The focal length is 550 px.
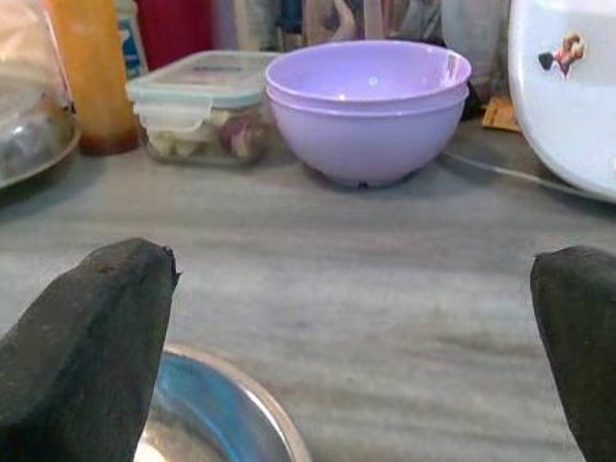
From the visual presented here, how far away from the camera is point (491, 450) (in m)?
0.19

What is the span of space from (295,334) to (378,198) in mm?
146

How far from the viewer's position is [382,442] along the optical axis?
0.628ft

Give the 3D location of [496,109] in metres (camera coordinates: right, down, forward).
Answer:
(0.165, -0.106, 0.484)

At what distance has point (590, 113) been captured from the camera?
0.32 metres

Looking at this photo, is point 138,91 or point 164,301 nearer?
point 164,301

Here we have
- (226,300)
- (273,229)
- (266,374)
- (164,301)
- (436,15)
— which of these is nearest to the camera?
(164,301)

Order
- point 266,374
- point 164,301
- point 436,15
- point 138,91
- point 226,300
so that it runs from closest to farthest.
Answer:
point 164,301, point 266,374, point 226,300, point 138,91, point 436,15

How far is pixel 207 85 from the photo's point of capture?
0.41 m

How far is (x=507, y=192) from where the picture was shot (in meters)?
0.36

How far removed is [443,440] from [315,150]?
0.21m

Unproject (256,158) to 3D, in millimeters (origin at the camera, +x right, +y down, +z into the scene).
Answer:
(-39, -54, 422)

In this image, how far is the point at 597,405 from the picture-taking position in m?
0.08

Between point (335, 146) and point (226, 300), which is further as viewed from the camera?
point (335, 146)

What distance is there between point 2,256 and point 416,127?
25.0 centimetres

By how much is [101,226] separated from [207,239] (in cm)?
7.3

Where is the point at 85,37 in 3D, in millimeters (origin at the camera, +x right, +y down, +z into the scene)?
(-163, -141, 414)

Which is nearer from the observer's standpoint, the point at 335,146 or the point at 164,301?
the point at 164,301

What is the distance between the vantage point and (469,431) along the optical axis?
19.4cm

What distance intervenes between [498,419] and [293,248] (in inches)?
5.88

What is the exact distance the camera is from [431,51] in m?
0.39

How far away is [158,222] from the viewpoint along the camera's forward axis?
0.35 metres
